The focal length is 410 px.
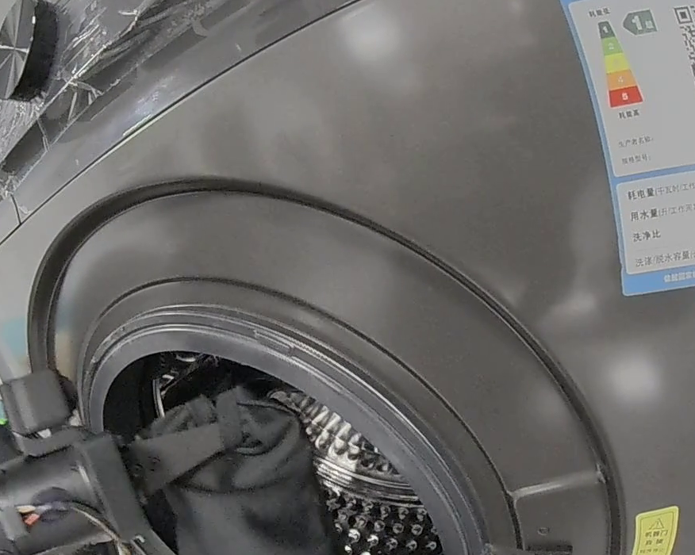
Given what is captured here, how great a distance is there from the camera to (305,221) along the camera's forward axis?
6.49 inches

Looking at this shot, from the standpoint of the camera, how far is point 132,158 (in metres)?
0.18

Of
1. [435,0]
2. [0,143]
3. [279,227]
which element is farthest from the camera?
[0,143]

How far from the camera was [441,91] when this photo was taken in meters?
0.13

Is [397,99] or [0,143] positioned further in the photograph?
[0,143]

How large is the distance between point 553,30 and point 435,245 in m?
0.08

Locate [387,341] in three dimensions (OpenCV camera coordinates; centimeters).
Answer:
(1.7, 2.6, 17.3)

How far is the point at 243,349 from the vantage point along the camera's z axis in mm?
197

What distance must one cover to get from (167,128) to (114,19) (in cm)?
5.7

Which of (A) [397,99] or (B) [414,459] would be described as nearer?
(A) [397,99]

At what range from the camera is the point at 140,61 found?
0.518ft

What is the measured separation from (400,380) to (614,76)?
138 mm

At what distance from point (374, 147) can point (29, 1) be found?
203 mm

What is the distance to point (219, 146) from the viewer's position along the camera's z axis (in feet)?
0.54

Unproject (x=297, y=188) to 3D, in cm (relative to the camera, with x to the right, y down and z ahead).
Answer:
(-1.9, -3.5, 15.9)

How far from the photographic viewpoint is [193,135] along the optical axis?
6.48 inches

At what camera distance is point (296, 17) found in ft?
0.44

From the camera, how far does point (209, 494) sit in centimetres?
21.0

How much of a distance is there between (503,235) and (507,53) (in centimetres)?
5.7

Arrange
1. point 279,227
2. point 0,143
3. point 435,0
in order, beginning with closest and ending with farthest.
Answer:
point 435,0 < point 279,227 < point 0,143

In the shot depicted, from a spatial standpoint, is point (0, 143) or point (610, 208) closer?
point (610, 208)

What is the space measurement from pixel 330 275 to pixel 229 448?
129mm

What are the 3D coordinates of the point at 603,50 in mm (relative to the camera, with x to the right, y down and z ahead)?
(78, -69, 110)
